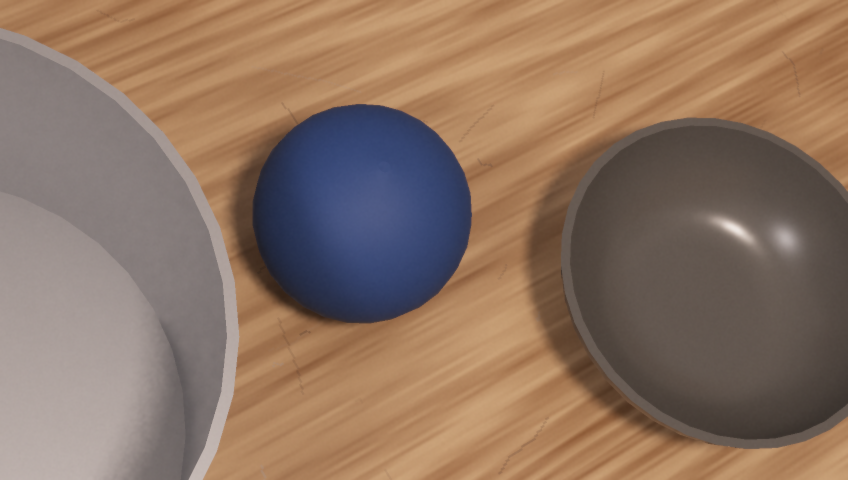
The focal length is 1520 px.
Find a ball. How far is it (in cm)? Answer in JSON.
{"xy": [362, 213], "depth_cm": 42.9}
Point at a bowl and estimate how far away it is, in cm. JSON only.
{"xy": [713, 282], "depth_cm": 51.5}
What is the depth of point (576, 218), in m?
0.48
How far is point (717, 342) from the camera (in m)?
0.51
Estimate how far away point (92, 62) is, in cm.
49.9
